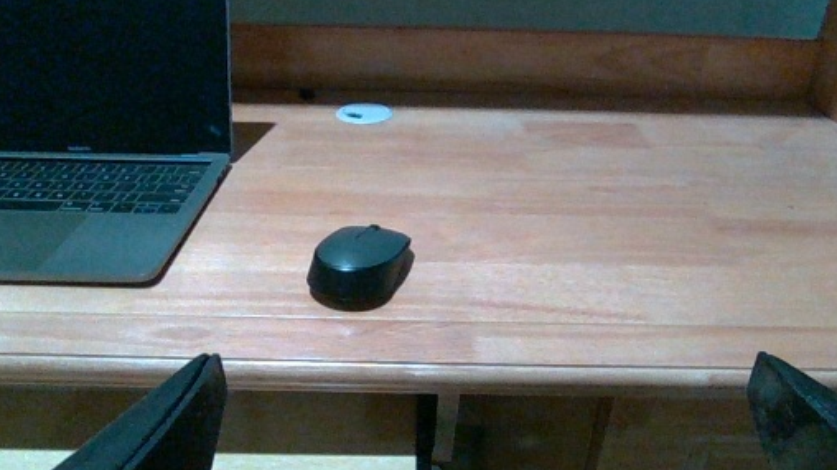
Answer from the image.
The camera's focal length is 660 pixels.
how far forward along the approach axis is the mouse relative to the finger tips -> approximately 28.1 cm
Is the mouse found on the right side of the jaws from the camera's view? Answer yes or no. -> no
